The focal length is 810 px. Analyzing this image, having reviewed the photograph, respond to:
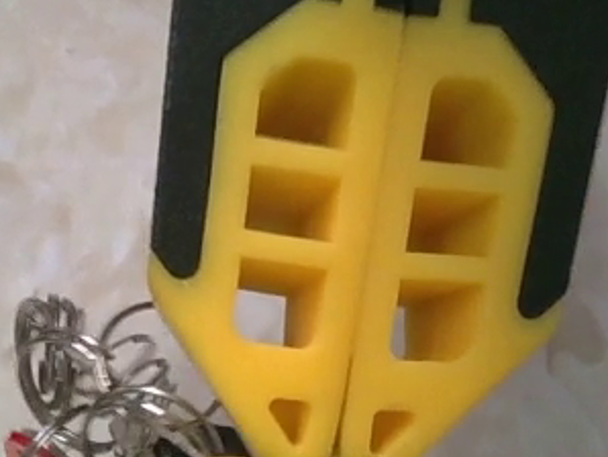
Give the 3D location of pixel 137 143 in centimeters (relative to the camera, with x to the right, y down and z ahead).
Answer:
(-6.4, -3.2, 30.5)

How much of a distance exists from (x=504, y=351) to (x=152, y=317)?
0.617 ft

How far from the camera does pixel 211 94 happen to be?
0.089m

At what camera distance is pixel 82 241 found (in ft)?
0.916

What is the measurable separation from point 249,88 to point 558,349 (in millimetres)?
239

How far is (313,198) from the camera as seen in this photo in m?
0.098

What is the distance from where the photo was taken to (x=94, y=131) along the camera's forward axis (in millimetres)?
303

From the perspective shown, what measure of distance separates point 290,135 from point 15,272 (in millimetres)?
190

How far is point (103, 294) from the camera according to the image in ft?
0.889

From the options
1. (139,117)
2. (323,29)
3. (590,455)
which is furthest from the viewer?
(139,117)

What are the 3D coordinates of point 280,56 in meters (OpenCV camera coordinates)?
(-0.003, -0.019, 0.089)

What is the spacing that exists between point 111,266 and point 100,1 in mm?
128

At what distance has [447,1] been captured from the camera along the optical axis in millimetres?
90

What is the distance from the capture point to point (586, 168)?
3.78 inches

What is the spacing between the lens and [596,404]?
29.0cm

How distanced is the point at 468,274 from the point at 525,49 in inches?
1.07

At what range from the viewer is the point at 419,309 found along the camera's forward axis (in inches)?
4.26

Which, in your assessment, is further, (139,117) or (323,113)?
(139,117)

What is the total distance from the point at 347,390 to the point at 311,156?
0.029m

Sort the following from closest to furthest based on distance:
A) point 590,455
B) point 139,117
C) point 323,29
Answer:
1. point 323,29
2. point 590,455
3. point 139,117

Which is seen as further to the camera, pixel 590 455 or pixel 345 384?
pixel 590 455

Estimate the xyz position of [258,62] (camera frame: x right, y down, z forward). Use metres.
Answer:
(-0.005, -0.019, 0.089)

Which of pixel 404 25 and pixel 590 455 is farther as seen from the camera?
pixel 590 455
